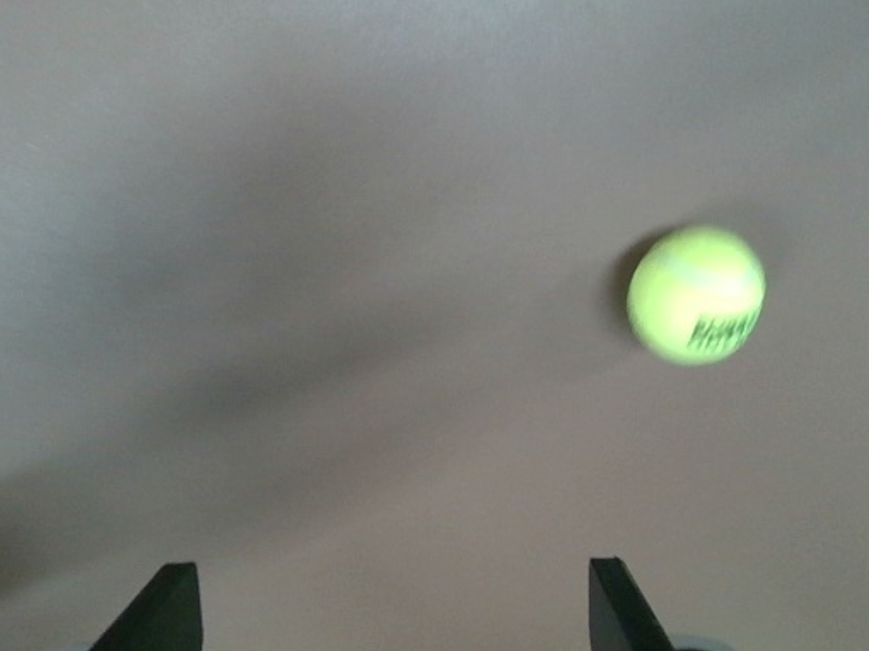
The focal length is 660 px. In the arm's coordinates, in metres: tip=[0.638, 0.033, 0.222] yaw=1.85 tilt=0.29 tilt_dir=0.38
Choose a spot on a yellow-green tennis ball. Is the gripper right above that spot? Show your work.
Yellow-green tennis ball: pixel (699, 282)
Where the gripper would land: (402, 278)
Offset right in the picture ≈ 0.147 m
Offset up in the picture ≈ 0.011 m
Picture right, in the arm's axes = (cos(yaw), sin(yaw)) = (cos(1.85), sin(1.85)) = (-0.276, 0.961)
Picture up, in the arm's axes = (-sin(yaw), cos(yaw)) = (-0.961, -0.276)
Move = offset right × picture right + offset up × picture up = 0.147 × (-0.276, 0.961) + 0.011 × (-0.961, -0.276) = (-0.051, 0.138) m
Target = tip + move = (0.638, 0.033) + (-0.051, 0.138) = (0.587, 0.171) m
Distance to move = √((-0.051)² + 0.138²) = 0.147 m
Lined up (within 0.02 m)? 0.147 ≥ 0.02, so no
